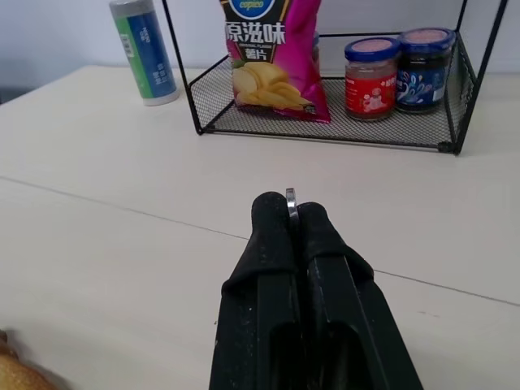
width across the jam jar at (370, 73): 5.4 centimeters.
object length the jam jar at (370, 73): 9.1 centimeters.
